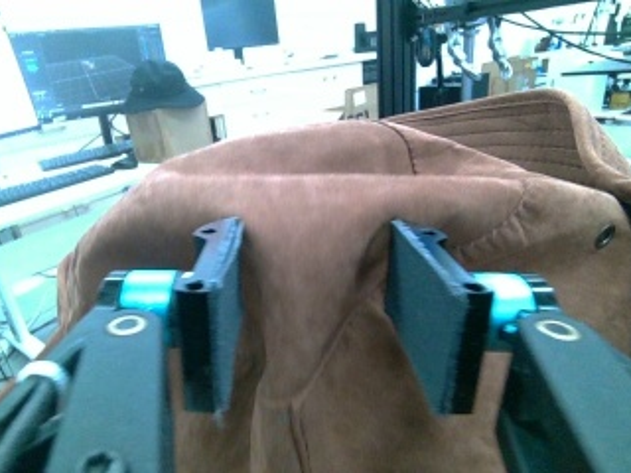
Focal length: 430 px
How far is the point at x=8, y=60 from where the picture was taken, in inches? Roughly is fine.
49 inches
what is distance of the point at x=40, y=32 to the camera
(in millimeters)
1367 millimeters
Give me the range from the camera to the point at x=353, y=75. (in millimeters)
3317 millimeters
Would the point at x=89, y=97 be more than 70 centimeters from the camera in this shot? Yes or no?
yes
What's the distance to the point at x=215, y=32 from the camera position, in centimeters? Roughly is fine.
286 centimeters
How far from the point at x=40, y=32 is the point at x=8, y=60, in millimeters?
192 millimeters
